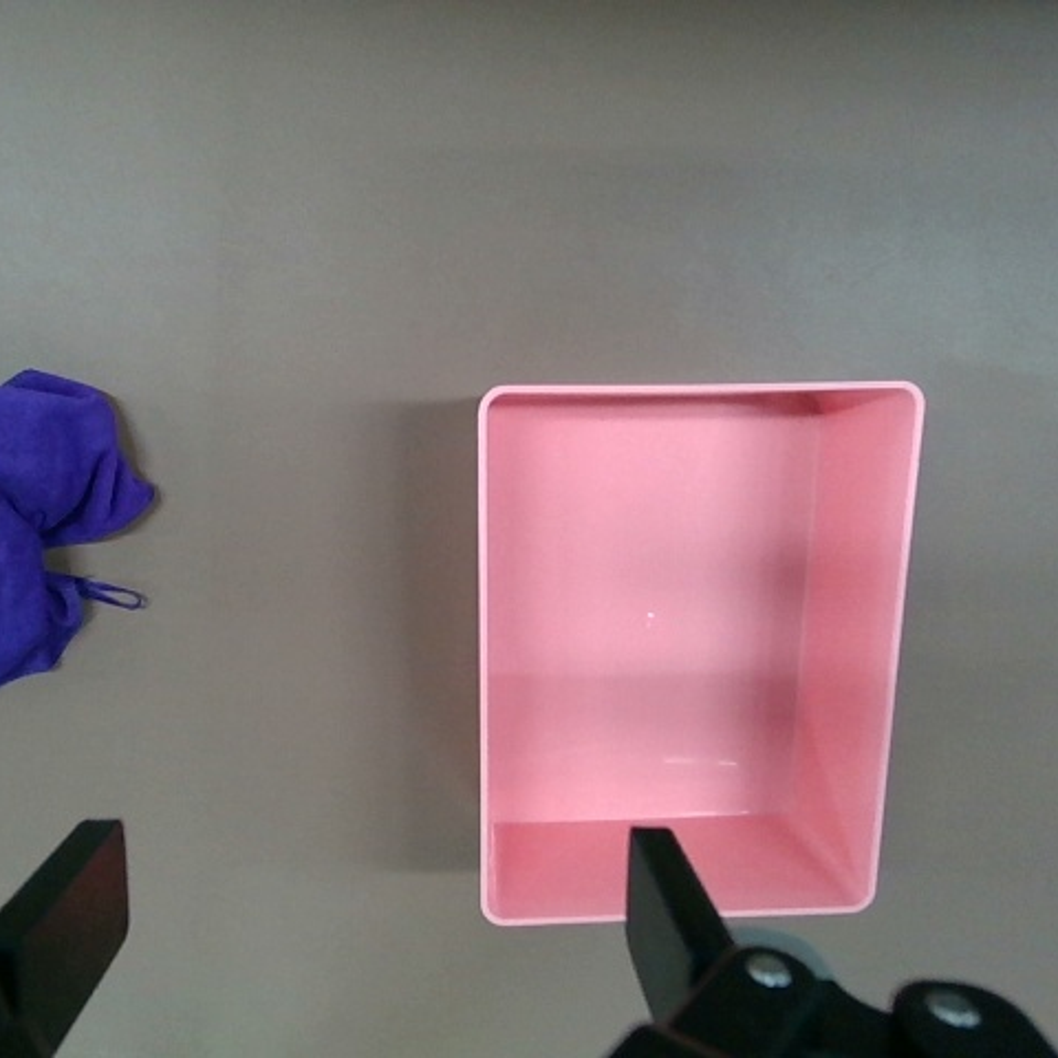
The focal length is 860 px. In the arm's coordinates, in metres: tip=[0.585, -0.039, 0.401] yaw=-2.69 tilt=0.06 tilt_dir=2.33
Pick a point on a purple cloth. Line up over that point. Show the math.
Purple cloth: at (7, 472)
Where the gripper would land: (408, 518)
Gap right in the image ~ -0.239 m
Gap up in the image ~ 0.039 m
Image right, in the arm's axes = (cos(yaw), sin(yaw)) = (cos(-2.69), sin(-2.69)) = (-0.900, -0.436)
Image up, in the arm's axes = (-sin(yaw), cos(yaw)) = (0.436, -0.900)
Move = gap right * image right + gap up * image up = -0.239 * (-0.900, -0.436) + 0.039 * (0.436, -0.900) = (0.232, 0.069) m
New position = tip + move = (0.585, -0.039) + (0.232, 0.069) = (0.817, 0.030) m
Length of the move = sqrt(0.232**2 + 0.069**2) = 0.242 m
Lined up before moving (within 0.02 m)? 0.242 >= 0.02, so no
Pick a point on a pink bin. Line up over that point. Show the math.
Pink bin: at (693, 545)
Where the gripper would land: (408, 518)
Gap right in the image ~ 0.188 m
Gap up in the image ~ -0.020 m
Image right, in the arm's axes = (cos(yaw), sin(yaw)) = (cos(-2.69), sin(-2.69)) = (-0.900, -0.436)
Image up, in the arm's axes = (-sin(yaw), cos(yaw)) = (0.436, -0.900)
Move = gap right * image right + gap up * image up = 0.188 * (-0.900, -0.436) + (-0.020) * (0.436, -0.900) = (-0.178, -0.064) m
New position = tip + move = (0.585, -0.039) + (-0.178, -0.064) = (0.407, -0.103) m
Length of the move = sqrt((-0.178)**2 + (-0.064)**2) = 0.189 m
Lined up before moving (within 0.02 m)? 0.189 >= 0.02, so no
